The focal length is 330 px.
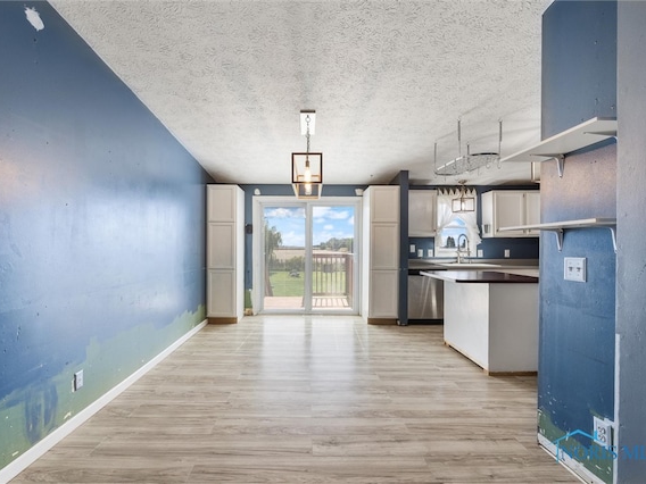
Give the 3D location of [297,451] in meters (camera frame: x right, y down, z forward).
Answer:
(-0.15, 1.24, 1.92)

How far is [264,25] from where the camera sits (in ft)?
6.62

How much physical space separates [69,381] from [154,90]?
2335 millimetres

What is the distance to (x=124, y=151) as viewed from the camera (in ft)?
8.92

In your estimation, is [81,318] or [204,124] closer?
[81,318]

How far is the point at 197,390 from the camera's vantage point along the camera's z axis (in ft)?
8.96

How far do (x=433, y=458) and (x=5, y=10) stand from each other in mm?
3311

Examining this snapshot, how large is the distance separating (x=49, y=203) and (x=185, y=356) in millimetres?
2290

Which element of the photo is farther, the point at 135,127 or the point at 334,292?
the point at 334,292

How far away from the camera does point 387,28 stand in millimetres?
2055

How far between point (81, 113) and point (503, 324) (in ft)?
13.0

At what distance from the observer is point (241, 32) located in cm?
207

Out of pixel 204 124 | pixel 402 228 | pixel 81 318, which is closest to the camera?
pixel 81 318

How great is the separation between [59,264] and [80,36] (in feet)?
4.96

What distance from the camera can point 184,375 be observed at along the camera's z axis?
10.0 feet

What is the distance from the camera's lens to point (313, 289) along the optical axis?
6.10 m

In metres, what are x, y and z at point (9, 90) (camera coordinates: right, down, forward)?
(-1.61, -0.78, 1.62)

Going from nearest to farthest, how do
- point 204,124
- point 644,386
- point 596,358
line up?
point 644,386
point 596,358
point 204,124

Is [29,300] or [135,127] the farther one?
[135,127]

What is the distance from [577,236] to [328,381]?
85.6 inches

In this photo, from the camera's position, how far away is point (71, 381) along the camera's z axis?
2076 mm

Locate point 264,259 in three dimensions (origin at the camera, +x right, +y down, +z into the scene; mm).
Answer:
(-1108, 331, 6096)

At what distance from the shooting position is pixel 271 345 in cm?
402
